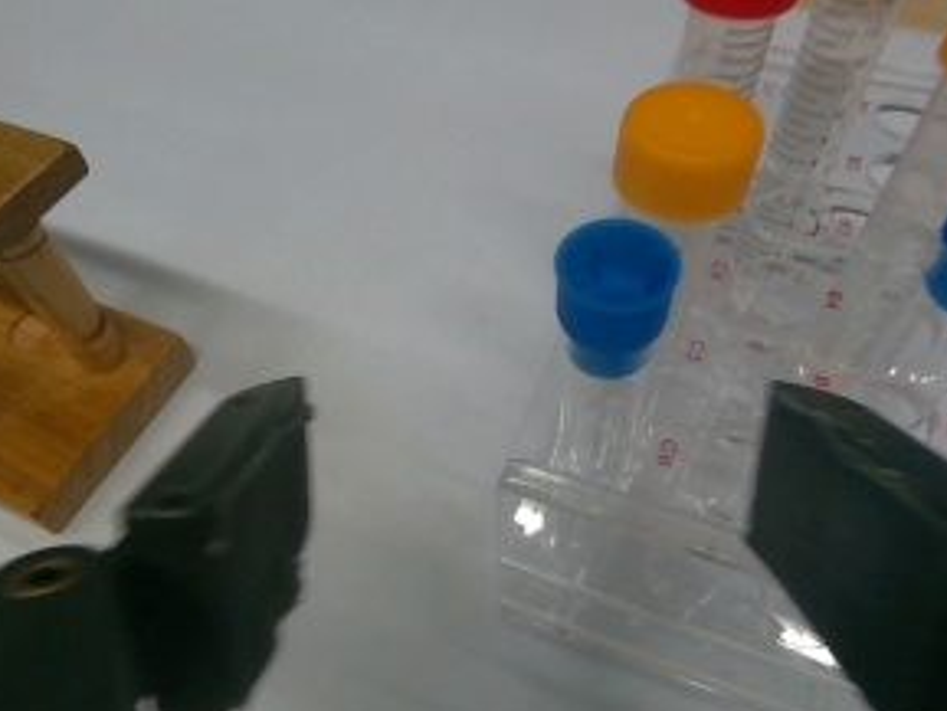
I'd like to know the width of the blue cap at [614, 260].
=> 14 mm
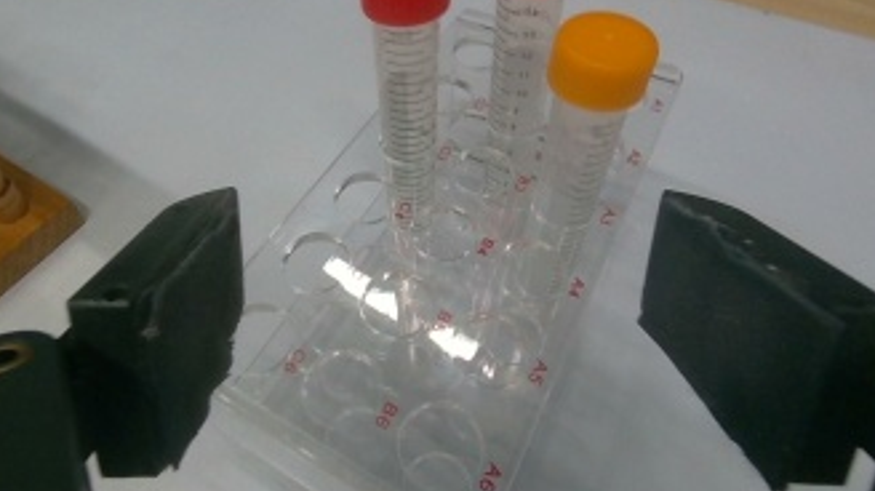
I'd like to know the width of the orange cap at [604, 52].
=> 19 mm
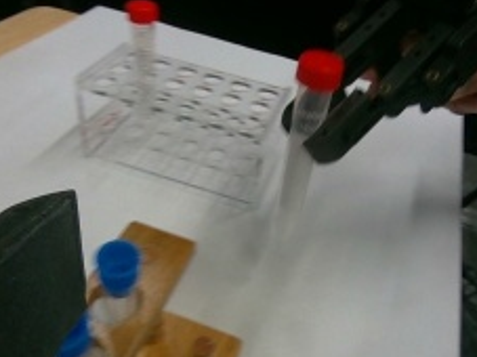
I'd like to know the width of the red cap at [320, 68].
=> 19 mm
